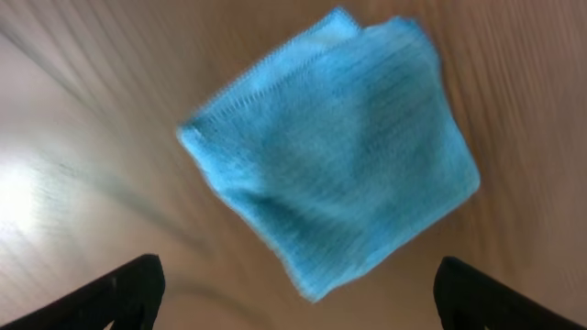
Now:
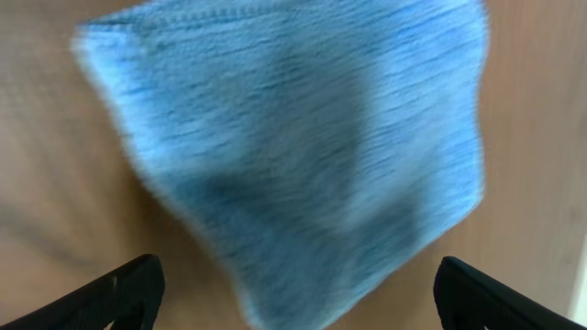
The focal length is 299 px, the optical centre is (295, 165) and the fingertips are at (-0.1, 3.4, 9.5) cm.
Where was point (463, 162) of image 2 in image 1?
[451, 155]
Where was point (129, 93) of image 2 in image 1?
[204, 154]
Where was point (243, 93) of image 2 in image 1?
[259, 141]
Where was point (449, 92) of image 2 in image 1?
[410, 109]
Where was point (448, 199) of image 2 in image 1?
[445, 186]
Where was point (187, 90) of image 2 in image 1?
[229, 147]
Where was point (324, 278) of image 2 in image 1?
[336, 249]
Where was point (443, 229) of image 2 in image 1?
[446, 211]
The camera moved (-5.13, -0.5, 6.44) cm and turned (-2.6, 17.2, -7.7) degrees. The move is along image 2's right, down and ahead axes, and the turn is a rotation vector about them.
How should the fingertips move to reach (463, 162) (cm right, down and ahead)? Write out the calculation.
In image 1: (451, 155)
Lens distortion: small
Without the rotation = (451, 155) rotated by (2.6, -17.2, 7.7) degrees = (351, 156)
Disparity in x = 351 - 463 = -112 px
Pixels from centre = 351 - 295 = 56 px
Depth = (focal length * move right - pixels from centre * move ahead) / disparity = (299 * (-5.13) - 56 * 6.44) / (-112) = (-1533.87 - 360.64) / (-112) = -1894.51 / (-112) = 16.9 cm
Right of the camera = (x - centre x) * depth / focal length = (463 - 295) * 16.9 / 299 = 9.5 cm
Down from the camera = (y - centre y) * depth / focal length = (162 - 165) * 16.9 / 299 = -0.2 cm
From the fingertips = (right, down, depth) - fingertips = (9.5, -0.2, 16.9) - (-0.1, 3.4, 9.5) = (9.6, -3.6, 7.4) cm
Between the fingers? no
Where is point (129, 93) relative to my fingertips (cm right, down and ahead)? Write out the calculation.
In image 1: (204, 154)
Lens distortion: small
Without the rotation = (204, 154) rotated by (2.6, -17.2, 7.7) degrees = (96, 117)
Disparity in x = 96 - 129 = -33 px
Pixels from centre = 96 - 295 = -199 px
Depth = (focal length * move right - pixels from centre * move ahead) / disparity = (299 * (-5.13) - (-199) * 6.44) / (-33) = (-1533.87 - (-1281.56)) / (-33) = -252.31 / (-33) = 7.6 cm
Right of the camera = (x - centre x) * depth / focal length = (129 - 295) * 7.6 / 299 = -4.2 cm
Down from the camera = (y - centre y) * depth / focal length = (93 - 165) * 7.6 / 299 = -1.8 cm
From the fingertips = (right, down, depth) - fingertips = (-4.2, -1.8, 7.6) - (-0.1, 3.4, 9.5) = (-4.1, -5.2, -1.9) cm
Between the fingers? no
